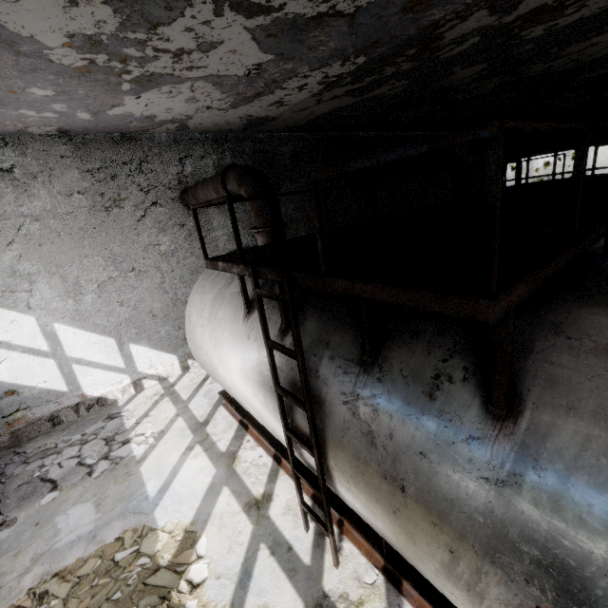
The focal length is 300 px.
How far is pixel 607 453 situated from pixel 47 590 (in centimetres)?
664

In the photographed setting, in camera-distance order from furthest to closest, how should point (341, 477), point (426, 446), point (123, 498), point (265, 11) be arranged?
point (123, 498) → point (265, 11) → point (341, 477) → point (426, 446)

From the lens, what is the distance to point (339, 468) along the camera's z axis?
3096mm

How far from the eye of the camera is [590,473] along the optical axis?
1617mm

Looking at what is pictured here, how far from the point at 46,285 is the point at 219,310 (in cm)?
516

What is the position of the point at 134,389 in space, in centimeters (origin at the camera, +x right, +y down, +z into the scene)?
(-502, 252, 900)

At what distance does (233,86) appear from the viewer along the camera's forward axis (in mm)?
6059

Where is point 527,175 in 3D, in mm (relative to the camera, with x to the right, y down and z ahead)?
(13339, -7675, 18125)

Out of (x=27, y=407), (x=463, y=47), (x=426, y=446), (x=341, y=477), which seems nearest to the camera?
(x=426, y=446)

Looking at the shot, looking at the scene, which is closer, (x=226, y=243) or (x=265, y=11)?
(x=265, y=11)

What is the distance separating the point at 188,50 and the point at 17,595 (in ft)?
26.8

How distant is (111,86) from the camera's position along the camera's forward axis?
5.24 meters

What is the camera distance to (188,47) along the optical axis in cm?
441

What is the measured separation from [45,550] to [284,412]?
4802 mm

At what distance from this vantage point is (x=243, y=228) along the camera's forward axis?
10.3 meters

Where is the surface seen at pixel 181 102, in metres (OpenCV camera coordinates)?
(-2.57, -4.26, 6.41)

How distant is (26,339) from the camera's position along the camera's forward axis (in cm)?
734

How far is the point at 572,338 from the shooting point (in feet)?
6.38

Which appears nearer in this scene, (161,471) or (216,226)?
(161,471)

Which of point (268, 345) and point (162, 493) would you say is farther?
point (162, 493)

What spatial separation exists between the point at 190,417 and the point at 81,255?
495 centimetres

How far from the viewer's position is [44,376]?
766 centimetres

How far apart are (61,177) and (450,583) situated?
992cm
